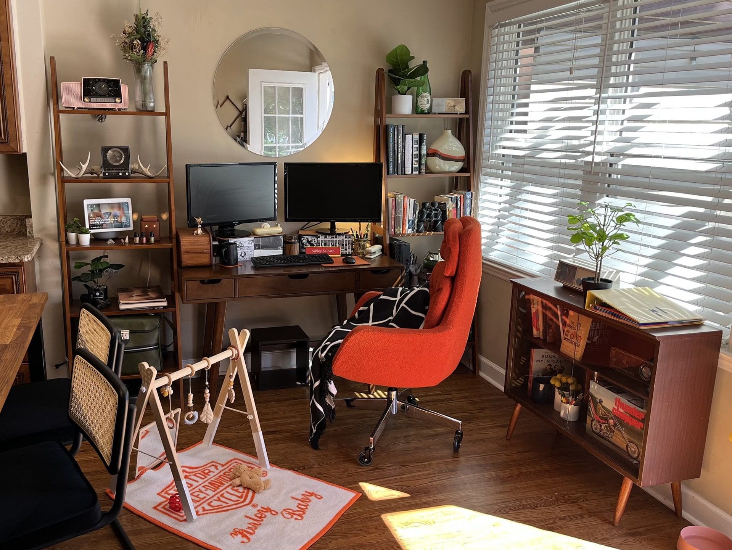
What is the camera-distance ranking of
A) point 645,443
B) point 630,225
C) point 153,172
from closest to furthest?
1. point 645,443
2. point 630,225
3. point 153,172

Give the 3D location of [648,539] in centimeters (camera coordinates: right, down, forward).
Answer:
(105, 99, 244)

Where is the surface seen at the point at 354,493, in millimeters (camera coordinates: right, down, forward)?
(-48, 890, 2658)

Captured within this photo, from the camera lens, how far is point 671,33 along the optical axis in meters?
2.64

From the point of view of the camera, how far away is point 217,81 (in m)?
3.62

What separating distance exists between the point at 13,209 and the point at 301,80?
1.73 meters

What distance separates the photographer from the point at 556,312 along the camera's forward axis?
9.58 ft

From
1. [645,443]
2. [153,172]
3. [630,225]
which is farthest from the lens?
[153,172]

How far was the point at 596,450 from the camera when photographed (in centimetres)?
263

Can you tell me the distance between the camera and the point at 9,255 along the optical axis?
9.82 feet

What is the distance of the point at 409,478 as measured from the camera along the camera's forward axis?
281 centimetres

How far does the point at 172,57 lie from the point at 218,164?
2.14 ft

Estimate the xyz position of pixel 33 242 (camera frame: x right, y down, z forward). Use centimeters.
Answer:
(-167, -16, 327)

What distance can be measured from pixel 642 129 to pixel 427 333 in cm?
128

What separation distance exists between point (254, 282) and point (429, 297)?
0.95 meters

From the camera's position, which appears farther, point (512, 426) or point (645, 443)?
point (512, 426)

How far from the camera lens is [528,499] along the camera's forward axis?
267 cm

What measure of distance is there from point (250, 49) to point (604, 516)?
2925 mm

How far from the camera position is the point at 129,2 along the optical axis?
11.1 ft

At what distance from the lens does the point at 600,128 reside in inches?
120

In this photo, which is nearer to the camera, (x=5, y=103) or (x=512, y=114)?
(x=5, y=103)

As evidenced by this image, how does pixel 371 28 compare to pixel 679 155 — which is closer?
pixel 679 155

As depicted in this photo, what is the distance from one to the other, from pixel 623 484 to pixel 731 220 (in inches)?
42.2
